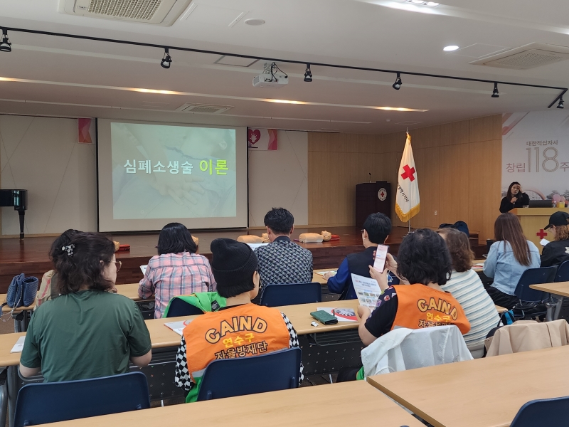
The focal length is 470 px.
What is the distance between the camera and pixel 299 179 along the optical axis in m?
12.6

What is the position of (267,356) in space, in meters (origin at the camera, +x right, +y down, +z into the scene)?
(-0.07, 0.54, 1.79)

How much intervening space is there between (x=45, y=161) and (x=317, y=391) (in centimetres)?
1026

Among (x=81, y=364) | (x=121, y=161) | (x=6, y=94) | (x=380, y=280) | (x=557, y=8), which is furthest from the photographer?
(x=121, y=161)

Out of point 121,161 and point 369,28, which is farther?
point 121,161

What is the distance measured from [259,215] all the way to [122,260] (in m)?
5.58

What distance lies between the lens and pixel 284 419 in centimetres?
143

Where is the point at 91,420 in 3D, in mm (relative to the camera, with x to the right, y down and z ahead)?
(-582, 625, 1429)

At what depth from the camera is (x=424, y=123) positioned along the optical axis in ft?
36.4

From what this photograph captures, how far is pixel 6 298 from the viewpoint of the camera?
3535mm

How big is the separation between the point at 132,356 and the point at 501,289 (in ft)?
11.2

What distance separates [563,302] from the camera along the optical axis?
170 inches

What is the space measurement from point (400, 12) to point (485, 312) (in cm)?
297

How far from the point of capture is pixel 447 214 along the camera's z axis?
11.2 metres

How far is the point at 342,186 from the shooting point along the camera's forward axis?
1319cm

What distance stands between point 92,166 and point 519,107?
29.6 ft

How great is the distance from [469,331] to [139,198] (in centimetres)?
948

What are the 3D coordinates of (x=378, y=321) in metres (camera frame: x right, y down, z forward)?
(0.41, 0.46, 2.04)

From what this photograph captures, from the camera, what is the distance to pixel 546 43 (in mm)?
5082

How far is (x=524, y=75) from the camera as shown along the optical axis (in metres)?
6.62

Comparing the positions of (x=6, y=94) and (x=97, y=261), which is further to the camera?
(x=6, y=94)

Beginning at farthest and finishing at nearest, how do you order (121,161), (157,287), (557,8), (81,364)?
1. (121,161)
2. (557,8)
3. (157,287)
4. (81,364)

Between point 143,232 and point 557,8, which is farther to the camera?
point 143,232
